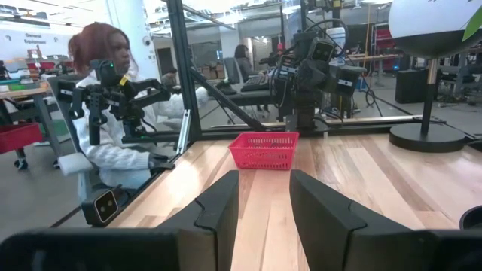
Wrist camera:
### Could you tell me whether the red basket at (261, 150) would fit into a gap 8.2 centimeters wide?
No.

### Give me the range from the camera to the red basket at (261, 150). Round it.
About 54 centimeters.

